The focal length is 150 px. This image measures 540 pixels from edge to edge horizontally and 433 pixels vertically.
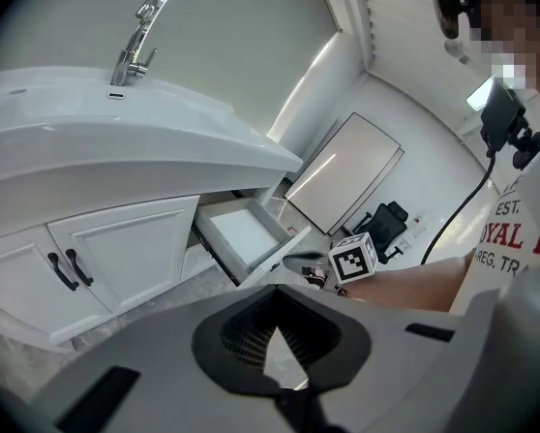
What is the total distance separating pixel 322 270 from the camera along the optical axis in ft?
0.893

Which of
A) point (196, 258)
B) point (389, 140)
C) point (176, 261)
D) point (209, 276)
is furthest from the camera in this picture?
point (389, 140)

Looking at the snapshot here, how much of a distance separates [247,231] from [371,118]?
2928 millimetres

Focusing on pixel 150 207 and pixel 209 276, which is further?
pixel 209 276

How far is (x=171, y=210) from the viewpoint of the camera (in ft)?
0.929

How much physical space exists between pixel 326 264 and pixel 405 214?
2364 mm

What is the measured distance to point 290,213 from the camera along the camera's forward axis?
2.073 m

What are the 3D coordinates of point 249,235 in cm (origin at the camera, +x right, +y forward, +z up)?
(-7.4, 51.0, -6.8)

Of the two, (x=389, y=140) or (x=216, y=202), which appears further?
(x=389, y=140)

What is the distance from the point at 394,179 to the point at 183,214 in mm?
2813

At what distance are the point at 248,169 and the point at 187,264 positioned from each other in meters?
0.421

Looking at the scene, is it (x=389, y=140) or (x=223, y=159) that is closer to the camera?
(x=223, y=159)

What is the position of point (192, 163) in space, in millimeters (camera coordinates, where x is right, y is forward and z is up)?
(-139, 235, 94)

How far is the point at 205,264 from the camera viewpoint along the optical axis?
0.647m

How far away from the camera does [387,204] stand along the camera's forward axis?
2.007 m

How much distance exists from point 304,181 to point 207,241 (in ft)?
6.858

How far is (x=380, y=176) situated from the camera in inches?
72.81

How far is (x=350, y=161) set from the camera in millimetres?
1948

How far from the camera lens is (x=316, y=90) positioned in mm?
1610

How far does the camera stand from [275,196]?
7.364 feet

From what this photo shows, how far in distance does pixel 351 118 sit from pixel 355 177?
0.998 metres

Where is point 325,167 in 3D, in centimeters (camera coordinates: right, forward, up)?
(86.0, 210.5, 76.8)

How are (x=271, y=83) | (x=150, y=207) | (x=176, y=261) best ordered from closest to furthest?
(x=150, y=207) < (x=176, y=261) < (x=271, y=83)
